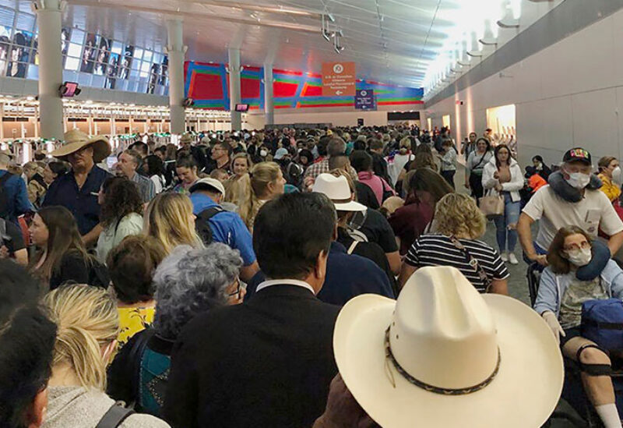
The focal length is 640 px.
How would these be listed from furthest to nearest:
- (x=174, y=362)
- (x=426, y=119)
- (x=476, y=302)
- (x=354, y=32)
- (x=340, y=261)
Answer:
(x=426, y=119)
(x=354, y=32)
(x=340, y=261)
(x=174, y=362)
(x=476, y=302)

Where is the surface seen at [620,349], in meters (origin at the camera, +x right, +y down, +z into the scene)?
(1.83, 0.80, 3.76)

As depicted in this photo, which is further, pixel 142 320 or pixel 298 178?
pixel 298 178

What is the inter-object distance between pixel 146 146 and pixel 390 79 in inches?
1964

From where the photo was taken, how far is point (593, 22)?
9.50 metres

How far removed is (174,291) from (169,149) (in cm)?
1033

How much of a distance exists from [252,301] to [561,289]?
2867 millimetres

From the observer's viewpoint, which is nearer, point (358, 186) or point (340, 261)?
point (340, 261)

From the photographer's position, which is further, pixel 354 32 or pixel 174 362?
pixel 354 32

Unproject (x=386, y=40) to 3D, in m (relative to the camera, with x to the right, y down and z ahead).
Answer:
(3.43, -7.92, 28.95)

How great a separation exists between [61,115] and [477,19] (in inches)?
553

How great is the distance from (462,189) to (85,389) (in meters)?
15.7

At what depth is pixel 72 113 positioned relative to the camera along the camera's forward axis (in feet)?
119

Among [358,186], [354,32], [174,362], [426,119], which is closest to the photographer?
[174,362]

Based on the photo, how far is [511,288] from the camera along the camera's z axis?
6.96 m

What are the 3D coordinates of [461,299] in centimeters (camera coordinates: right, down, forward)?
(30, 17, 127)

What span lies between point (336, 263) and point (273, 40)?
35.3 m

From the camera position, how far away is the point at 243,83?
2389 inches

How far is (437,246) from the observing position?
3.82m

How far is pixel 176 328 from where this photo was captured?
237 centimetres

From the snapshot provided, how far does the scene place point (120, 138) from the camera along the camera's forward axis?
116ft

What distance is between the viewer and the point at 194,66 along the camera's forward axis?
58281 mm

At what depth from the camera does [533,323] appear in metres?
1.42
